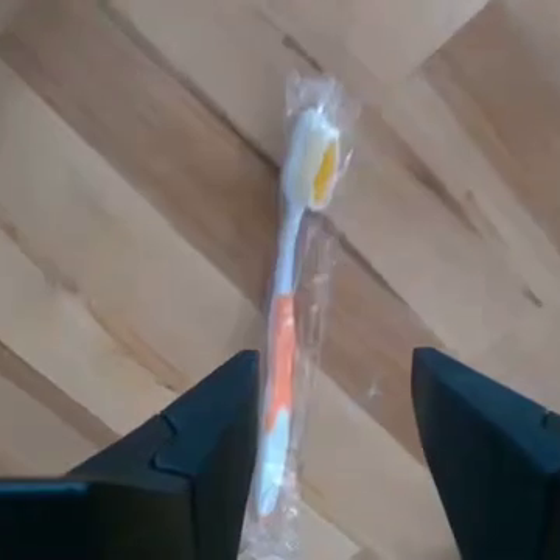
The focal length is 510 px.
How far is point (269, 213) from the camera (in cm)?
17.7
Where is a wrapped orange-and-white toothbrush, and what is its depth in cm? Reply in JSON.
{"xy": [287, 288], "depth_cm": 18.6}
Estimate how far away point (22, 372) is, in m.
0.201
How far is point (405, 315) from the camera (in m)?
0.190
